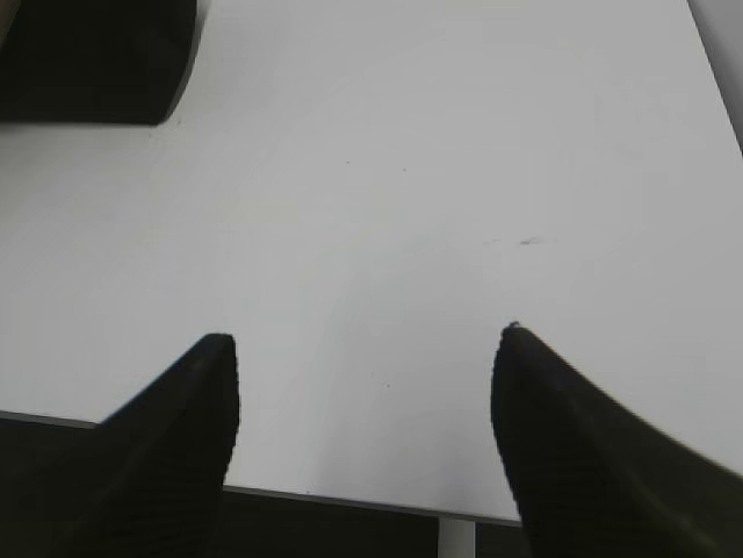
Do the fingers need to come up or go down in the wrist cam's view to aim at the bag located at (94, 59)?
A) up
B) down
A) up
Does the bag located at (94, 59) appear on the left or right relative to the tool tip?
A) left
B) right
A) left
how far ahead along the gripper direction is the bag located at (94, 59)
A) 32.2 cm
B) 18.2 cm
A) 32.2 cm
